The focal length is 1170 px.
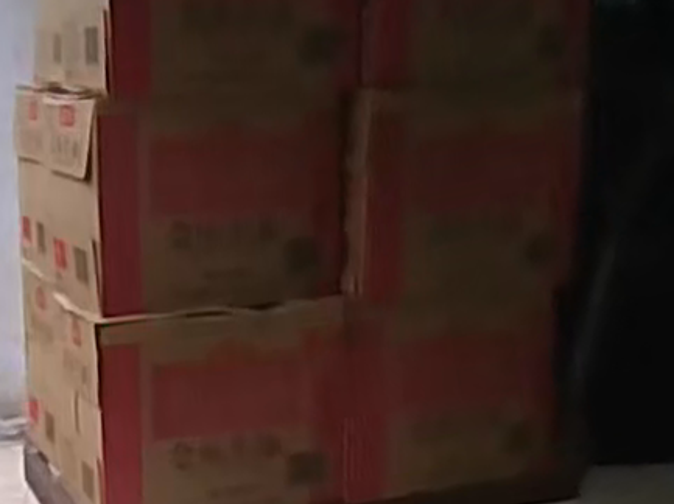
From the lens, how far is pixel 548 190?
1798mm

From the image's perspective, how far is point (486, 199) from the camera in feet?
5.81

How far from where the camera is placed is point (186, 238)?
1.61 m

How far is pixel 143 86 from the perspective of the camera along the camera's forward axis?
1.54m

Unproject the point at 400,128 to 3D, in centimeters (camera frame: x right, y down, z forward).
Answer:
(9.1, -17.9, 170.9)

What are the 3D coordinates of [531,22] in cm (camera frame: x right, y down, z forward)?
(28.4, -33.8, 176.7)

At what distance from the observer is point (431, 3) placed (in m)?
1.70

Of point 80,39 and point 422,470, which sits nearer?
point 80,39

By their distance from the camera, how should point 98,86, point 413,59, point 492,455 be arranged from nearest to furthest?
point 98,86, point 413,59, point 492,455

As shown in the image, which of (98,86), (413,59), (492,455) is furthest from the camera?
(492,455)

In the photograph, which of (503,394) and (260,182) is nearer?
(260,182)

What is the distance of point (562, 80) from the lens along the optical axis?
1.79 metres

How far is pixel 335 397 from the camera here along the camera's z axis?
1.73 m

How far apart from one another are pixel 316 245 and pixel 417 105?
0.822 feet

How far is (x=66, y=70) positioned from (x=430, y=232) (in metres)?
0.59

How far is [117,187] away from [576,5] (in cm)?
74.7

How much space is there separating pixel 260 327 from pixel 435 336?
273 mm

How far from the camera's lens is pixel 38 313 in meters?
1.90

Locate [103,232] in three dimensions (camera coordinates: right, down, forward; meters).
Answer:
(-0.314, -0.026, 1.550)

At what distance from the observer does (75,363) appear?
65.78 inches

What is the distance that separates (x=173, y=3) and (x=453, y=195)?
0.51 m

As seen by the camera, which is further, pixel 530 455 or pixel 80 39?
pixel 530 455

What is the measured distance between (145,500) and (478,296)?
22.76 inches
